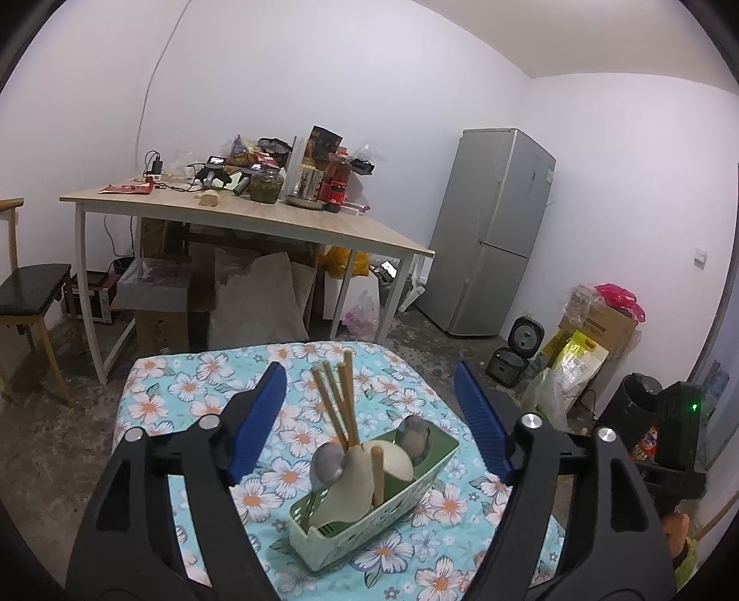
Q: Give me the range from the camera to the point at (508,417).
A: 8.3 cm
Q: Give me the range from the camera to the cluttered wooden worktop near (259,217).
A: 68.7 cm
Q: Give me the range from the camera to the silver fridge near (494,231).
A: 182.9 cm
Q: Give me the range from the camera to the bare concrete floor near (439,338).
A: 204.7 cm
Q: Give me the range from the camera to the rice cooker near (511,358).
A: 165.8 cm
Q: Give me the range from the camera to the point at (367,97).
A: 176.0 cm
